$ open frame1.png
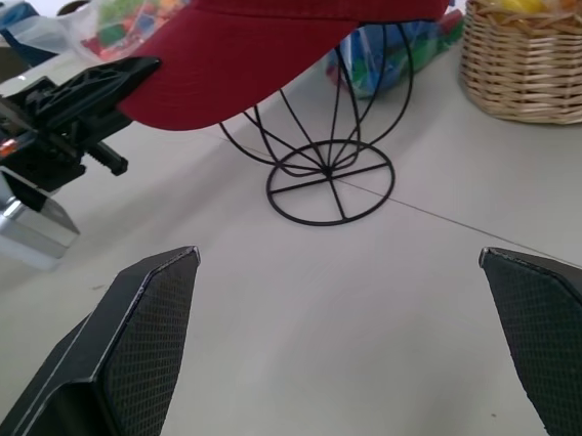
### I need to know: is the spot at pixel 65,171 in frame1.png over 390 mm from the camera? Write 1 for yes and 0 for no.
0

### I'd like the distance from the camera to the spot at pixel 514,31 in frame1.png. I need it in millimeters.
391 mm

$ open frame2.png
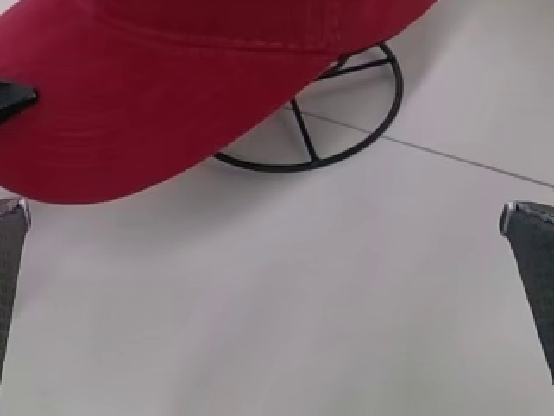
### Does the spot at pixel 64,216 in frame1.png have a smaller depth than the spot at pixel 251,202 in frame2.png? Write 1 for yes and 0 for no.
1

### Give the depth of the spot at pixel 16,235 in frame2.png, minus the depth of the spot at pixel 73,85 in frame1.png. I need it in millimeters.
-146 mm

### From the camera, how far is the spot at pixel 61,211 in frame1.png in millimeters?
233 mm

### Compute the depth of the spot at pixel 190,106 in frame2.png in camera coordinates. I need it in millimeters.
266 mm

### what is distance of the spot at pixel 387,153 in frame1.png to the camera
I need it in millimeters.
422 mm

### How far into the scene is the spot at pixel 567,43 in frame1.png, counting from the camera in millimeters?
375 mm

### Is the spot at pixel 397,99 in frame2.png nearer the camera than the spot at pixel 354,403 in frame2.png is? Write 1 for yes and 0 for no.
0

